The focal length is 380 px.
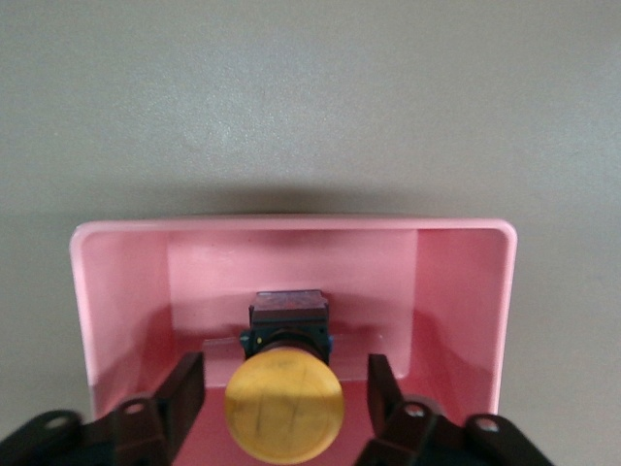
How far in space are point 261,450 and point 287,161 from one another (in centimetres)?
12.4

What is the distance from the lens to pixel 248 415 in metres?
0.117

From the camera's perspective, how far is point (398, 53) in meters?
0.180

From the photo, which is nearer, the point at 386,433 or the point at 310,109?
the point at 386,433

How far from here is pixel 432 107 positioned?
18.7cm

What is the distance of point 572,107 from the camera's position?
19.4 centimetres

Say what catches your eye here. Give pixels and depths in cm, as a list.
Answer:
- yellow button (283, 412): 11.7 cm
- pink box (291, 226): 13.1 cm

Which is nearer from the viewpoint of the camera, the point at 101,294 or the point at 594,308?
the point at 101,294

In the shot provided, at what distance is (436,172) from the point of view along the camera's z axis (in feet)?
0.633

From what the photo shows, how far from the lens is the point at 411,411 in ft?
0.363

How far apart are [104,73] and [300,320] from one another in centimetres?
14.2

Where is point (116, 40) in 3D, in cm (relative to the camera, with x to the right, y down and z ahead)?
(-8.8, -8.7, 16.7)

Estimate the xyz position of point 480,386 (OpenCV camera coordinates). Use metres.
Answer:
(0.066, 0.060, 0.147)

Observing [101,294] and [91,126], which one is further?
[91,126]

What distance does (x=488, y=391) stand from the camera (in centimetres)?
14.2

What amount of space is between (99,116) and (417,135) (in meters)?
0.152

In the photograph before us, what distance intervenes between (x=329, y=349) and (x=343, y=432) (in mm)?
47

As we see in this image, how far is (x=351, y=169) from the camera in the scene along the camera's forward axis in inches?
7.41
